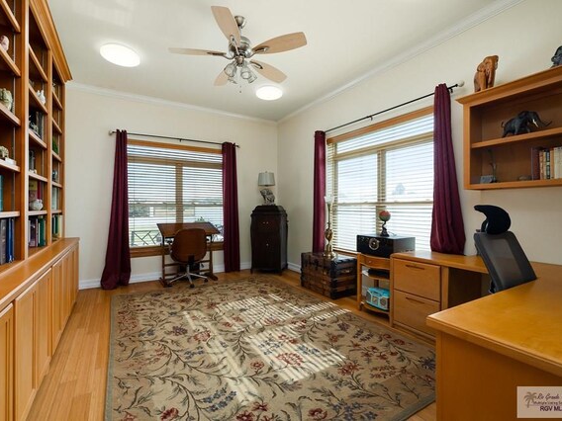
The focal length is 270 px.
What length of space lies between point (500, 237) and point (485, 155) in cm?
141

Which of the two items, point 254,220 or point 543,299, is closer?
point 543,299

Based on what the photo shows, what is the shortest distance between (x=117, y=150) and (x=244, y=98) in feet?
6.85

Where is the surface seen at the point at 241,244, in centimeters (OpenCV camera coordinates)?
(-75, 65, 518)

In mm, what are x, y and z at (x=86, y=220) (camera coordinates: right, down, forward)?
(-2836, 152, 3894)

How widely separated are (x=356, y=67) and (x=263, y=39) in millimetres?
1278

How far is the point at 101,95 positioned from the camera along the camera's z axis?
3973 millimetres

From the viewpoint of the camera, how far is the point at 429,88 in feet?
9.67

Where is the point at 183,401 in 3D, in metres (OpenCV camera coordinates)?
(-0.59, 1.15, 1.63)

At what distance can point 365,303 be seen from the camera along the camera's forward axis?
3114 mm

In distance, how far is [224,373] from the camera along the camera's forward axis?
1920 millimetres

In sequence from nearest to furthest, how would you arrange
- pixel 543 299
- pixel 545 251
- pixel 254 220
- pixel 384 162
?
pixel 543 299 < pixel 545 251 < pixel 384 162 < pixel 254 220

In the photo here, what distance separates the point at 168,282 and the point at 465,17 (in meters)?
4.69

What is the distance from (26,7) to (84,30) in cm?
82

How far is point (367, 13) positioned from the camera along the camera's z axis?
2483 mm

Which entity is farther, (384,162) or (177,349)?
(384,162)

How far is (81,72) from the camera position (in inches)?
136

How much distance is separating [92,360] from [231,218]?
304 cm

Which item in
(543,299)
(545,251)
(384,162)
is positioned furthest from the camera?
(384,162)

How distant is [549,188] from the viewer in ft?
7.15

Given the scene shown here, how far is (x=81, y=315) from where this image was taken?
2.89 m

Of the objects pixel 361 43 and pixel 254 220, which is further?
pixel 254 220

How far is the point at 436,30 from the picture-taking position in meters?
2.75
